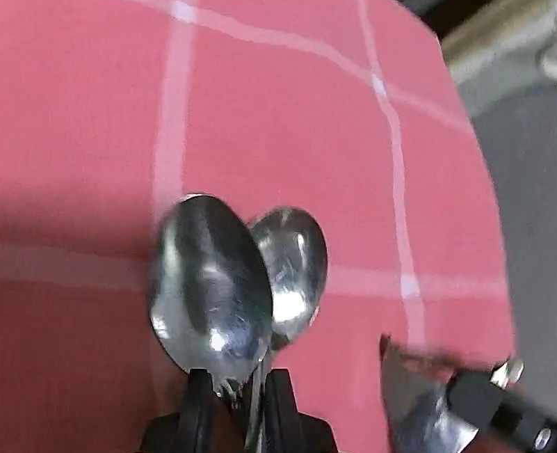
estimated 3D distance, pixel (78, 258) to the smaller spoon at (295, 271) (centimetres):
7.0
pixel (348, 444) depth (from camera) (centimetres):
14.2
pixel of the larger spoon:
(211, 292)
